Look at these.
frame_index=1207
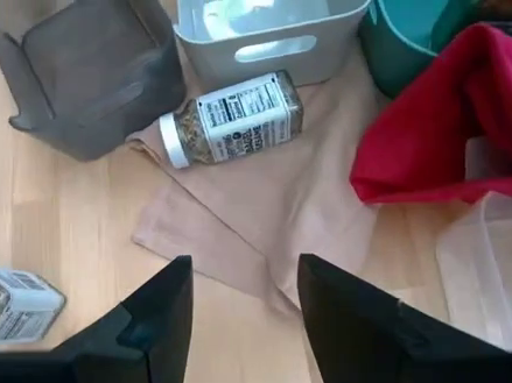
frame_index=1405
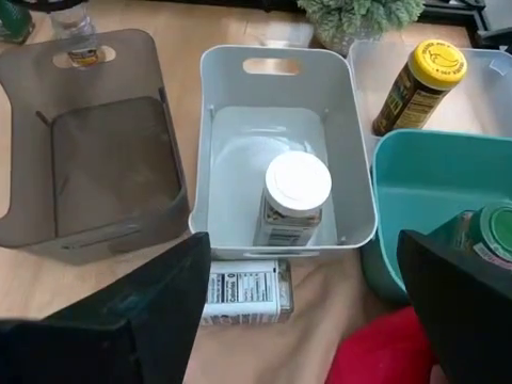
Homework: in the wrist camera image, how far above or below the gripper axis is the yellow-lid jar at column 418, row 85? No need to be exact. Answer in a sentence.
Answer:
Shift 4 cm up to line up.
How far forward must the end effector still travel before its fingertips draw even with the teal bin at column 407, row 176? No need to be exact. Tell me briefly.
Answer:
Approximately 24 cm.
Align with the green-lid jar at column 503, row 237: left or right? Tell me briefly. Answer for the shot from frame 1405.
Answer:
Right, judging by the image.
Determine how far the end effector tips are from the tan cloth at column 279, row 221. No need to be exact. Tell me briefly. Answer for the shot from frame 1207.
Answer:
19 cm from the fingertips.
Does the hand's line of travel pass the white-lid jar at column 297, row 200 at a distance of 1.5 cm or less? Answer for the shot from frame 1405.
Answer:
No
